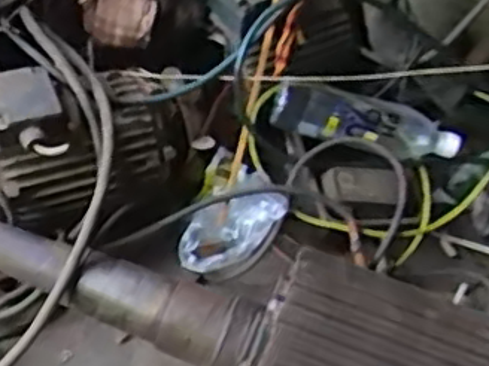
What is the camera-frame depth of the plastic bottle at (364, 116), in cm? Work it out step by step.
Edge pixels: (273, 99), (461, 145)
True span across the line of sight ≈ 25.1 cm
Apparent span = √((461 − 273)² + (145 − 99)²) = 194 px
Focal length ≈ 830 px
Depth = focal length × true span / apparent span = 830 × 25.1 / 194 = 107.4 cm
